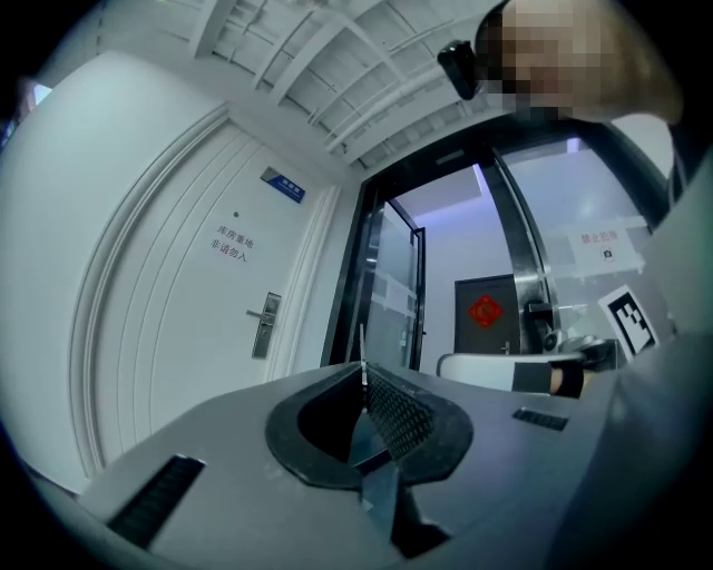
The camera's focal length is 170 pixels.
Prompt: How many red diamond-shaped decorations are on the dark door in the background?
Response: Just one

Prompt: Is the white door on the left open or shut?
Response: The white door on the left is shut.

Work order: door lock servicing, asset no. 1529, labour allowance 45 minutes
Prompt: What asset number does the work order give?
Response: Asset no. 1529

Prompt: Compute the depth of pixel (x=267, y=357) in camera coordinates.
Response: about 73.9 cm

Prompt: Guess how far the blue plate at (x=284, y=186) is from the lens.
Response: about 89.9 cm

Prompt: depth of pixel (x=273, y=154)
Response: about 83.9 cm

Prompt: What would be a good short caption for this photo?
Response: Gripper's view of an indoor entrance

